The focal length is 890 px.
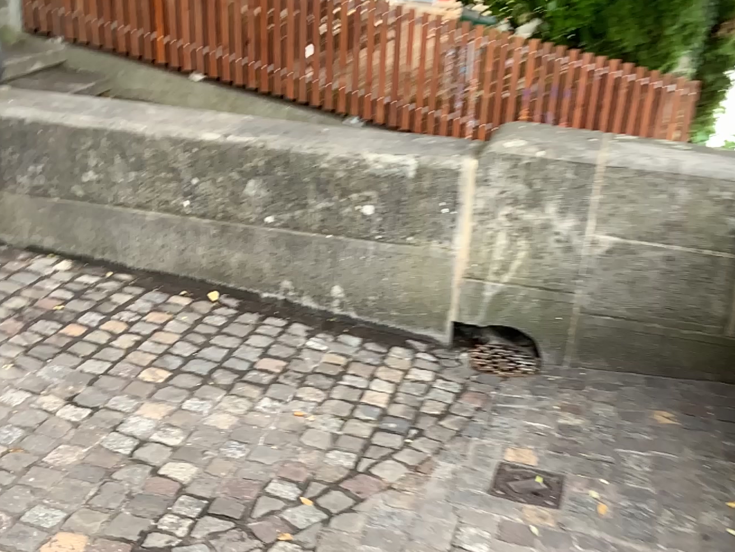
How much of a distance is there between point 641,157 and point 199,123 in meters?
1.76

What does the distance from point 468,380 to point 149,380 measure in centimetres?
112

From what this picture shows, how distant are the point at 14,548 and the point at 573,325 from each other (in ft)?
6.99

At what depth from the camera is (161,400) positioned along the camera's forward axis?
282 cm

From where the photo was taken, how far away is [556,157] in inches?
127

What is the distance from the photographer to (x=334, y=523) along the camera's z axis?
7.57 ft

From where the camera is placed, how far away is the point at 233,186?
3534mm

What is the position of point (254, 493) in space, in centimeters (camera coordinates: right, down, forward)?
(-31, 59, 241)

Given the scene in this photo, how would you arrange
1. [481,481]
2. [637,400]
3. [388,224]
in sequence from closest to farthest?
[481,481]
[637,400]
[388,224]

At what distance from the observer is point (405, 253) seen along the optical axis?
11.4ft

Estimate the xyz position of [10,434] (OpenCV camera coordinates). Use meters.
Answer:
(-1.01, 0.45, 2.54)

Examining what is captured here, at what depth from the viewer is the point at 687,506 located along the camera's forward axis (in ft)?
8.15

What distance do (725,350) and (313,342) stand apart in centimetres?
154

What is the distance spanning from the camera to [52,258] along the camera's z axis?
3770 millimetres

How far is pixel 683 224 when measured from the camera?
124 inches

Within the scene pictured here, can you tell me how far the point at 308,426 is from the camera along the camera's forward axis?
2786mm

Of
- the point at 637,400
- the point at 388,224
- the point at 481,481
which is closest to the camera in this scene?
the point at 481,481

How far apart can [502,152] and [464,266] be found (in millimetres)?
453

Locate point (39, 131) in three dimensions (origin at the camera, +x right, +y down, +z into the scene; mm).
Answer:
(-1326, -581, 3676)

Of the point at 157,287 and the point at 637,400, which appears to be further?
the point at 157,287

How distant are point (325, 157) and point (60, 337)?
1.17 m
